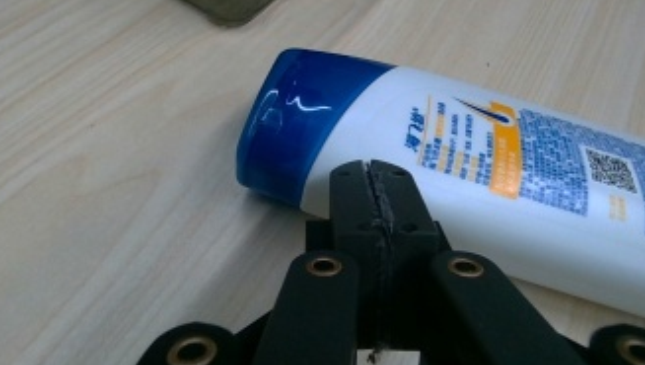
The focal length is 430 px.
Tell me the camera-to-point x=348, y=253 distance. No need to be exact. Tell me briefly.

Approximately 8 cm.

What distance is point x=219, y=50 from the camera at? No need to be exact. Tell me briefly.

16 cm or so.

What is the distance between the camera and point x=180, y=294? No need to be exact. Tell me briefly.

It's 12 cm away.

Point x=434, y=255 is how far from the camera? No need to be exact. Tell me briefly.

Estimated at 8 cm.

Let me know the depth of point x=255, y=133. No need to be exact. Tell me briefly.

Roughly 12 cm from the viewpoint.

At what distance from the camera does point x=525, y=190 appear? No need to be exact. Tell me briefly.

Close to 12 cm.

